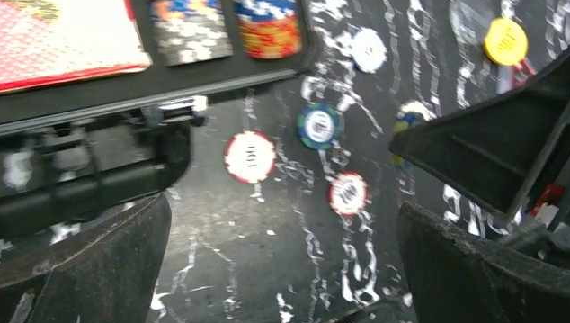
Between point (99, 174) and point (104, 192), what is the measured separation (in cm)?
1.2

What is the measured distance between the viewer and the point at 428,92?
0.390 m

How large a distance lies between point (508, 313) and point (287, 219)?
0.829 ft

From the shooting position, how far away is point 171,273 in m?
0.279

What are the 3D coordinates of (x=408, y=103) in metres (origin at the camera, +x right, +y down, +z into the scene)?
(0.120, -0.056, 0.377)

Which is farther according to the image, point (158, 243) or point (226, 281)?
point (226, 281)

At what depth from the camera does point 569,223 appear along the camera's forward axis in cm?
17.1

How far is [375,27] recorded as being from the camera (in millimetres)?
355

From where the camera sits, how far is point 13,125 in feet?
0.609

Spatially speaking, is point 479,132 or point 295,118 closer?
point 479,132

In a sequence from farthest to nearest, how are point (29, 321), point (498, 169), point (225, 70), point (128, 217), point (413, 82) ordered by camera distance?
1. point (413, 82)
2. point (225, 70)
3. point (498, 169)
4. point (128, 217)
5. point (29, 321)

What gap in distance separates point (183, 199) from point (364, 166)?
0.543 ft

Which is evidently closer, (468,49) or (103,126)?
(103,126)

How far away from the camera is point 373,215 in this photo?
0.364 m

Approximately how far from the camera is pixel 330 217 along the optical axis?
0.341m

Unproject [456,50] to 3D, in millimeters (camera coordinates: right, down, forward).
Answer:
(181, -117, 407)

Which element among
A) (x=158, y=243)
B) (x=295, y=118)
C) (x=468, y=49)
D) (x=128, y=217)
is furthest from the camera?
(x=468, y=49)

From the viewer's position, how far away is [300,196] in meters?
0.326

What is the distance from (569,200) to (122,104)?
220mm

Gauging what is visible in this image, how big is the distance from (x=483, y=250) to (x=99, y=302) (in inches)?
3.67

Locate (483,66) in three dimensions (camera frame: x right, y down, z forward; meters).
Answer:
(0.221, -0.106, 0.428)

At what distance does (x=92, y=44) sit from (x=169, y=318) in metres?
0.192

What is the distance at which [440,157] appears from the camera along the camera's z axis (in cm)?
21.4
